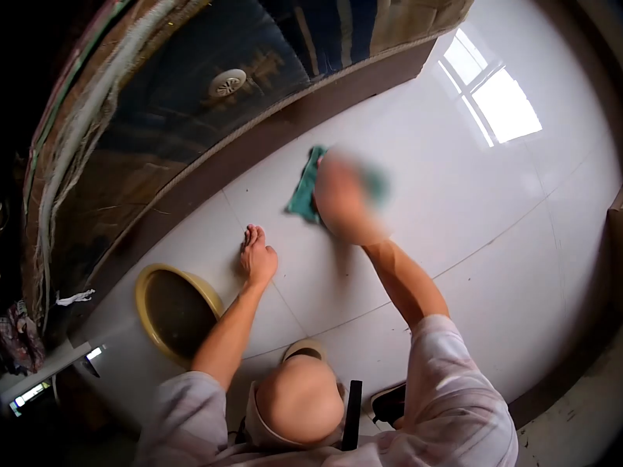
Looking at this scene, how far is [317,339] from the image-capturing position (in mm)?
601

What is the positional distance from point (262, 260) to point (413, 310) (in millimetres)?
310

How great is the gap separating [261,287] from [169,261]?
1.218 ft

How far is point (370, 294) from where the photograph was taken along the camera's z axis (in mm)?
564

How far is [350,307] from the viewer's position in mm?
569

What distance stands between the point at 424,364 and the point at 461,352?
0.178ft

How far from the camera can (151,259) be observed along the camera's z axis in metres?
0.65

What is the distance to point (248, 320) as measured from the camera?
0.42m

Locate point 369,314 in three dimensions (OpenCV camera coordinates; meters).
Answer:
(0.146, 0.209, 0.574)

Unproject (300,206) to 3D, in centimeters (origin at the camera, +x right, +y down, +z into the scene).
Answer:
(-2.4, -6.2, 54.1)

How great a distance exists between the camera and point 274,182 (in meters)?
0.56

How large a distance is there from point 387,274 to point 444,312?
0.408 feet

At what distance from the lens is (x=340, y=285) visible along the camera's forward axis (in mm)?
563

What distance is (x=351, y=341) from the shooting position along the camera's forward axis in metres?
0.59

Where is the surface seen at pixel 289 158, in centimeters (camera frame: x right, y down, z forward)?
(-5.4, -17.7, 54.1)

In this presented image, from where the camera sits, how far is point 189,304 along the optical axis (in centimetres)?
58.8
